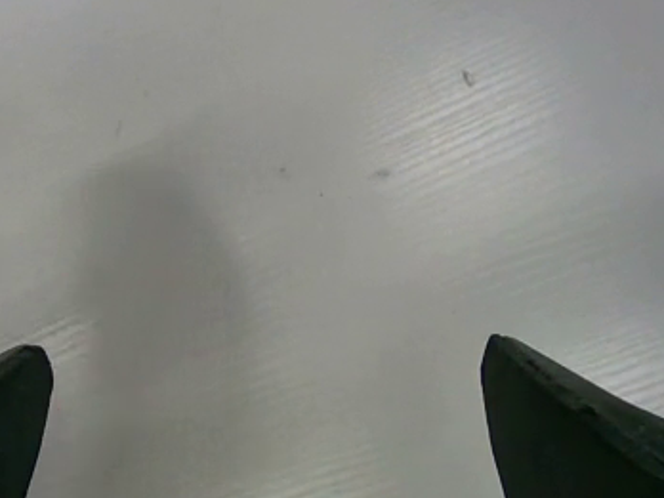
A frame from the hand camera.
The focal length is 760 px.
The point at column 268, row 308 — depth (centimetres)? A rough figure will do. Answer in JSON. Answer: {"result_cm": 34}
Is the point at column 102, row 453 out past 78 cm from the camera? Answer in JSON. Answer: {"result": false}
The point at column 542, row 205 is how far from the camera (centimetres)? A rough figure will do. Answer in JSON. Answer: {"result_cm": 33}
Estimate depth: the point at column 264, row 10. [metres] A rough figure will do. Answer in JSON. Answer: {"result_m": 0.34}
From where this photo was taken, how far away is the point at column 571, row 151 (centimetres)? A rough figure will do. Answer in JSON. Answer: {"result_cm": 33}
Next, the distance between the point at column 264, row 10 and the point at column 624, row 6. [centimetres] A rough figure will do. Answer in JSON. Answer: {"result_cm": 16}
